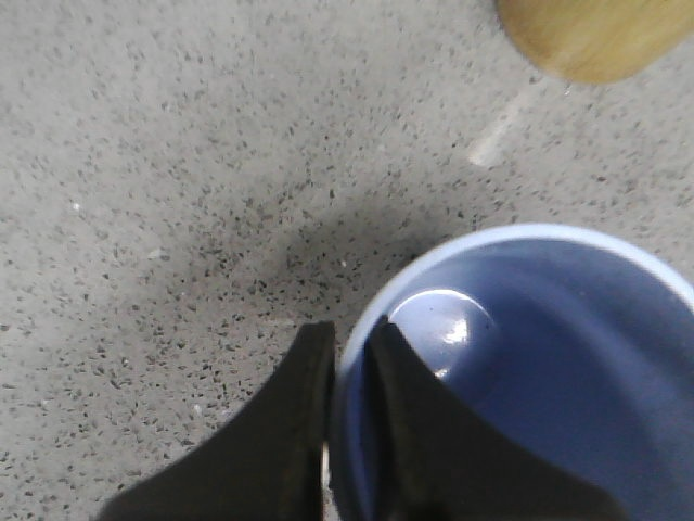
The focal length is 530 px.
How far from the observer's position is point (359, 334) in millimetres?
109

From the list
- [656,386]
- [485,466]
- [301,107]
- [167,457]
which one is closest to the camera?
[485,466]

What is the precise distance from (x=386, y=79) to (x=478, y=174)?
0.182 feet

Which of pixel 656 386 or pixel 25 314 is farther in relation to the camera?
pixel 25 314

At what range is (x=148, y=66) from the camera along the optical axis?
0.221 m

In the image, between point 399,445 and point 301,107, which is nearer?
point 399,445

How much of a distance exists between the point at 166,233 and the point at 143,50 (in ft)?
0.255

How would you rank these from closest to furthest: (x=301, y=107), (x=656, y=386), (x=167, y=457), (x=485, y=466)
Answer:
(x=485, y=466), (x=656, y=386), (x=167, y=457), (x=301, y=107)

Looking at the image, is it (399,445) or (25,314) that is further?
(25,314)

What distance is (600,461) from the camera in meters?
0.137

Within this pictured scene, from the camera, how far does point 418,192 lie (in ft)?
0.717

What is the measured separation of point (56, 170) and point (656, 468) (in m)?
0.221

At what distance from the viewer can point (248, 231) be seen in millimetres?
213

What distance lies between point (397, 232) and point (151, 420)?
11.8cm

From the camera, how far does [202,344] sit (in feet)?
0.673

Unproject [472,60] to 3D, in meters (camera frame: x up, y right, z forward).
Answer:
(0.075, 0.053, 0.228)

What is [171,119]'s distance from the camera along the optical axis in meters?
0.218

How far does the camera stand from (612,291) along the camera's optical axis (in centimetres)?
12.9

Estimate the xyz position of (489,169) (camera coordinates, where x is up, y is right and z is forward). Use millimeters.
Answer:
(28, 59, 221)

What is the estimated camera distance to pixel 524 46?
0.223 m

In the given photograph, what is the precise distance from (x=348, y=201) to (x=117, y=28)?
120mm

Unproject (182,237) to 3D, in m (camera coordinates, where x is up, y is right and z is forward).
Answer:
(0.000, -0.065, 0.211)

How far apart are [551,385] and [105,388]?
0.516 feet
